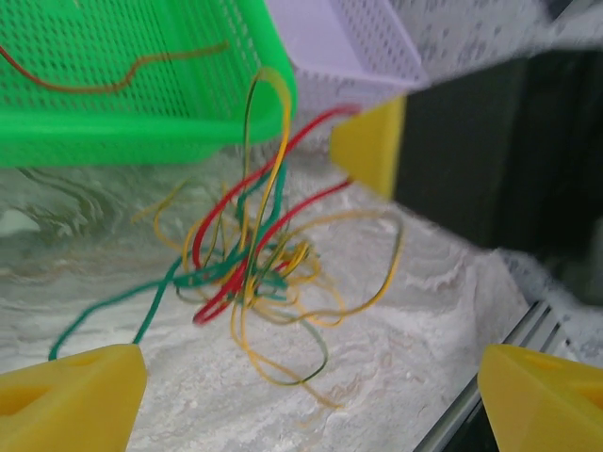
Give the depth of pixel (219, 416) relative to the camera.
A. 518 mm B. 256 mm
B.
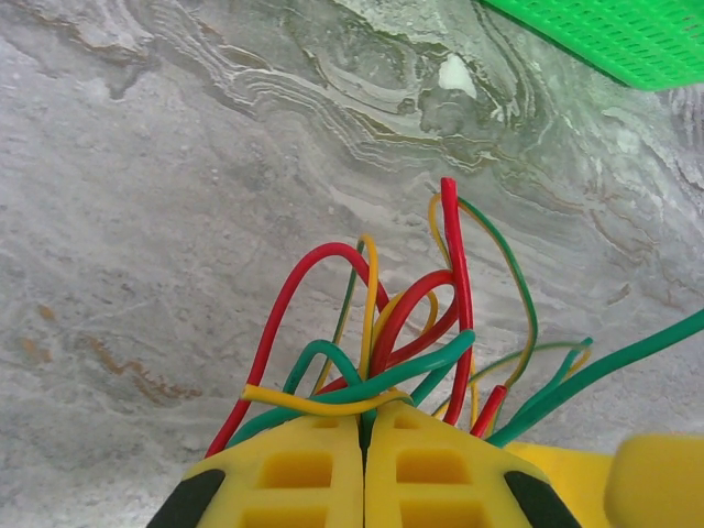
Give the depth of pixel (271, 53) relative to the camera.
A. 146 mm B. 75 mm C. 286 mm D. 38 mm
A.
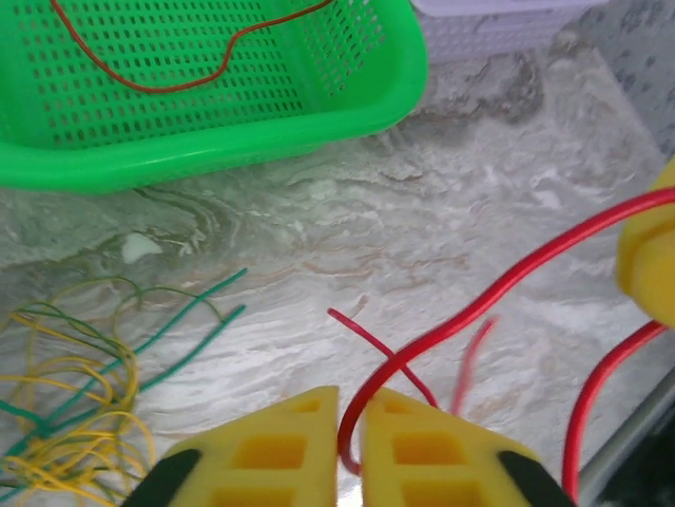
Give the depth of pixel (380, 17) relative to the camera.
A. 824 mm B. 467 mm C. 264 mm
C.
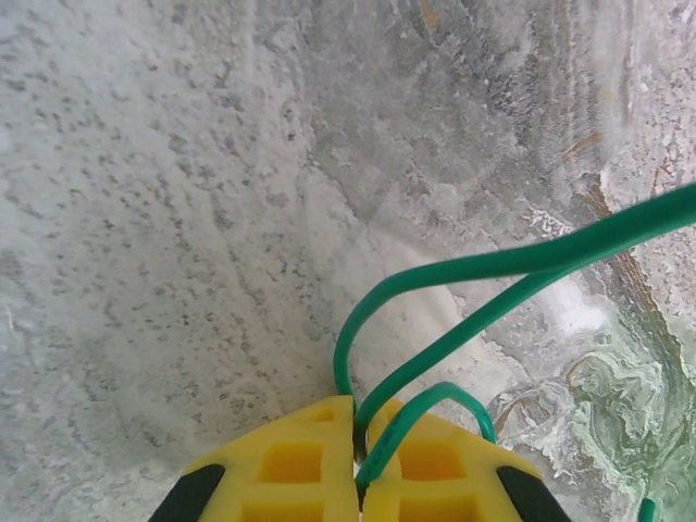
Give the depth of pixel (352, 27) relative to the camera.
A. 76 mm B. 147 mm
A.
